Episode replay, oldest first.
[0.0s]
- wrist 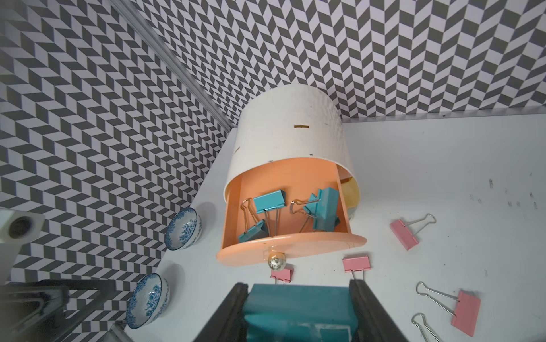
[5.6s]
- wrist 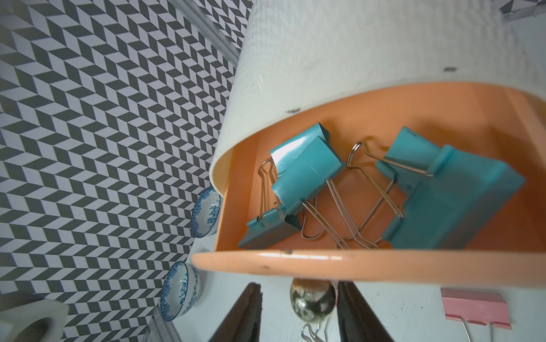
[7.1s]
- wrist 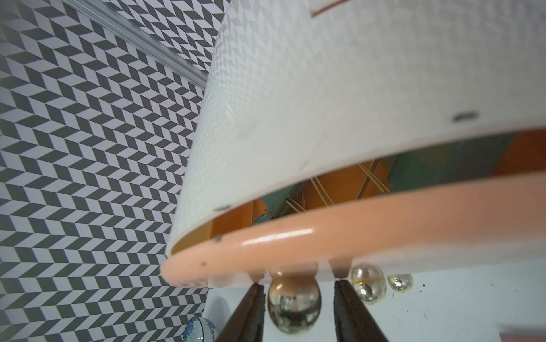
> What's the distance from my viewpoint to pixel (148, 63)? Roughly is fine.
496 millimeters
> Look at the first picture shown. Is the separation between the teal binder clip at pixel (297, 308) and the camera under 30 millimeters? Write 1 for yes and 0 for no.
0
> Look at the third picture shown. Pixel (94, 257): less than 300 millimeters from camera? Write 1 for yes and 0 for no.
0
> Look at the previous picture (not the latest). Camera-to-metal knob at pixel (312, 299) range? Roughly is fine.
78 millimeters
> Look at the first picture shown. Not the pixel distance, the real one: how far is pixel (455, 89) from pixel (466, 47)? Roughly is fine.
84 millimeters
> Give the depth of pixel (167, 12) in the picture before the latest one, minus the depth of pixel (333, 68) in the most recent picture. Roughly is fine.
436 millimeters
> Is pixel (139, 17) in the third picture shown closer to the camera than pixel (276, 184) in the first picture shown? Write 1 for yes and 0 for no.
0
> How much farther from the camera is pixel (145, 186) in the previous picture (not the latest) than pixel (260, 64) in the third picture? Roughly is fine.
461 millimeters
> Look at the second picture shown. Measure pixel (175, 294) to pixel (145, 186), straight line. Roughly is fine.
274 millimeters
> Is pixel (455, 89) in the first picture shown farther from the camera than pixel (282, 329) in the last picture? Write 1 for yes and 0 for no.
1
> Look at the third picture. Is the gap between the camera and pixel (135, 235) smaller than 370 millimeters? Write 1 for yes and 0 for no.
0
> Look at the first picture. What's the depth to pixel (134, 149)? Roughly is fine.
596 millimeters
